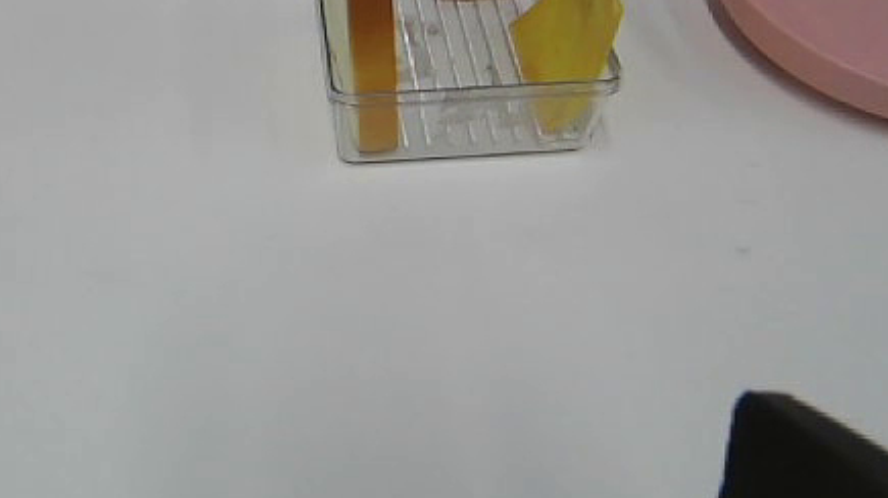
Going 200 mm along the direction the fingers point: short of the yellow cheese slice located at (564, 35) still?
yes
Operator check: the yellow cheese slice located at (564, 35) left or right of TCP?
Right.
